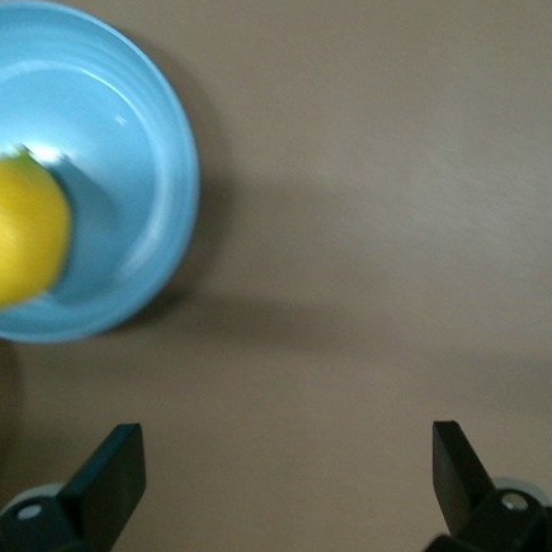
Q1. on the wrist cam picture how far up or down is the blue plate at (12, 70) from where the fingers aim
(in inches) Digits only. Count down as positive.
A1. -6.0

Q2. In gripper-forward terms, how far away is the lemon at (1, 227) from the tips? (in inches) Digits only.
A2. 4.1

Q3. sideways move needed to align with the lemon at (1, 227)? (in inches) Digits only. Count left as positive.
A3. +6.2

Q4. Would a move to the left bring the gripper in line with the blue plate at (12, 70)?
A4. Yes.

